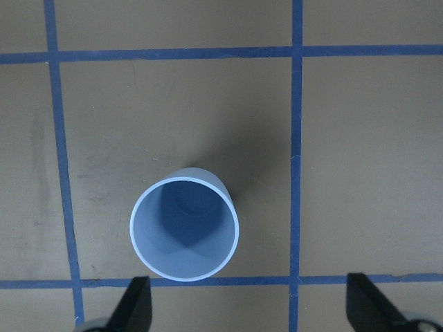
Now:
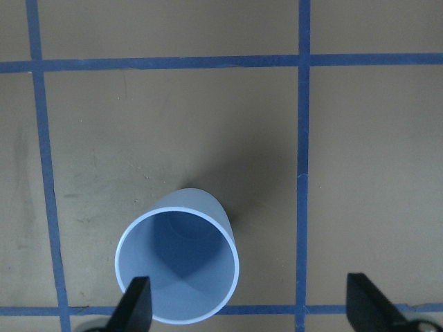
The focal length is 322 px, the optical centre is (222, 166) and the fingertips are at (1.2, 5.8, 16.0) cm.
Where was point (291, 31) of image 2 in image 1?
[285, 25]
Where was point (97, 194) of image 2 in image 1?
[107, 175]
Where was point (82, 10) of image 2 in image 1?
[94, 6]
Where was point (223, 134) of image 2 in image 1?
[223, 119]
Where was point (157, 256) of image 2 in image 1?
[164, 229]
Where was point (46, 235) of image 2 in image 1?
[60, 213]
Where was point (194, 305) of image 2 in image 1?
[199, 266]
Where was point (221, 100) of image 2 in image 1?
[221, 88]
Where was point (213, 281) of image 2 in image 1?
[214, 247]
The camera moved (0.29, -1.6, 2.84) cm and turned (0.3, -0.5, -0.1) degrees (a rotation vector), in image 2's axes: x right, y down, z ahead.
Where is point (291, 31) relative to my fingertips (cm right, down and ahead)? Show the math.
Match in image 1: (285, 25)
Lens distortion: small
Without the rotation = (285, 25) rotated by (-0.3, 0.5, 0.1) degrees = (288, 27)
Shift in y = 27 - 31 = -4 px, too small to triangulate
Depth ≈ 27.5 cm
Right of the camera = (x - centre x) · depth / focal length = (291 - 222) · 27.5 / 322 = 5.9 cm
Down from the camera = (y - centre y) · depth / focal length = (31 - 166) · 27.5 / 322 = -11.5 cm
From the fingertips = (right, down, depth) - fingertips = (5.9, -11.5, 27.5) - (1.2, 5.8, 16.0) = (4.7, -17.3, 11.5) cm
Would closing now pinch that exact spot? no
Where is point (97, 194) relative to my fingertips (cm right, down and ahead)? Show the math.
Match in image 1: (107, 175)
Lens distortion: small
Without the rotation = (107, 175) rotated by (-0.3, 0.5, 0.1) degrees = (110, 176)
Shift in y = 176 - 194 = -18 px
Pixels from centre = 176 - 166 = 10 px
Depth = (focal length · move down - pixels from centre · move ahead) / shift = (322 · (-1.6) - 10 · 2.84) / (-18) = (-515.2 - 28.4) / (-18) = -543.6 / (-18) = 30.2 cm
Right of the camera = (x - centre x) · depth / focal length = (97 - 222) · 30.2 / 322 = -11.7 cm
Down from the camera = (y - centre y) · depth / focal length = (194 - 166) · 30.2 / 322 = 2.6 cm
From the fingertips = (right, down, depth) - fingertips = (-11.7, 2.6, 30.2) - (1.2, 5.8, 16.0) = (-12.9, -3.2, 14.2) cm
Would closing now pinch that exact spot? no
